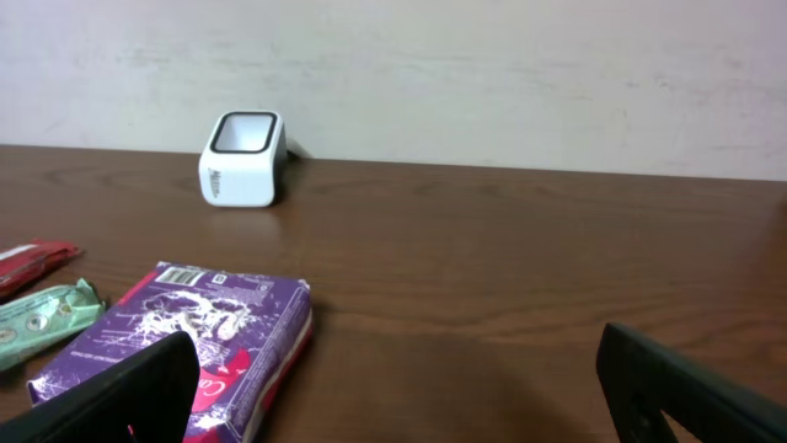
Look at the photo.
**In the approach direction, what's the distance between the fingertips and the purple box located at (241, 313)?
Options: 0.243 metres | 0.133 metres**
0.133 metres

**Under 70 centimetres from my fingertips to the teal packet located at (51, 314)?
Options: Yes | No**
Yes

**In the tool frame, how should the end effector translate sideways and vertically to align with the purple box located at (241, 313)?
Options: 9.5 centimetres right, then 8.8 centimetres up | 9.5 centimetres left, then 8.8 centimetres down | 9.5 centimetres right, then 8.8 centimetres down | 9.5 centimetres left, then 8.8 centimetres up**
9.5 centimetres left, then 8.8 centimetres down

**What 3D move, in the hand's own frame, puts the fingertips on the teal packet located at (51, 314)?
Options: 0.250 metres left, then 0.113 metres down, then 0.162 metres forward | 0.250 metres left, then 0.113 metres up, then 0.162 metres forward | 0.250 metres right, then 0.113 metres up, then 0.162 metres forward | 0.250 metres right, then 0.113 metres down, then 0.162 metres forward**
0.250 metres left, then 0.113 metres down, then 0.162 metres forward

